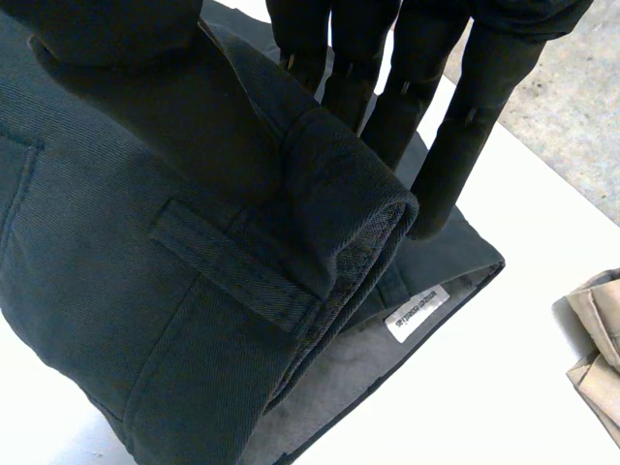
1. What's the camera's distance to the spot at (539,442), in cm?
23.8cm
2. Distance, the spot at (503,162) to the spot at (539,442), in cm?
38.4cm
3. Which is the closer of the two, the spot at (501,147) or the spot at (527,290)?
the spot at (527,290)
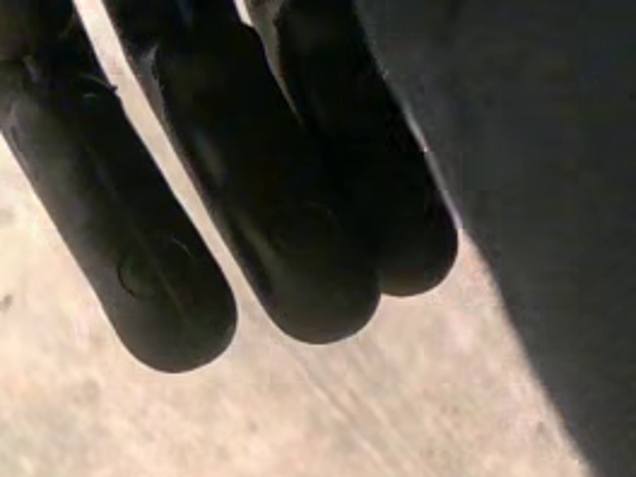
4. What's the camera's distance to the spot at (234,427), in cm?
68.9cm
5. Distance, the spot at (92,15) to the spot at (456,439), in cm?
41.6cm
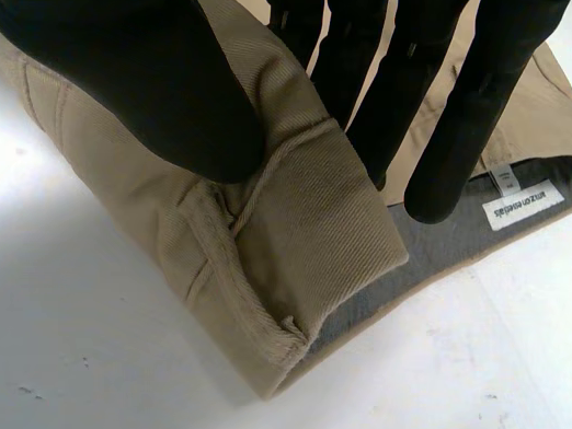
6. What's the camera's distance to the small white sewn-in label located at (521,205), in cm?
26.1cm
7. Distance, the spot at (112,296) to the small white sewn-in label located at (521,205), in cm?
23.6cm
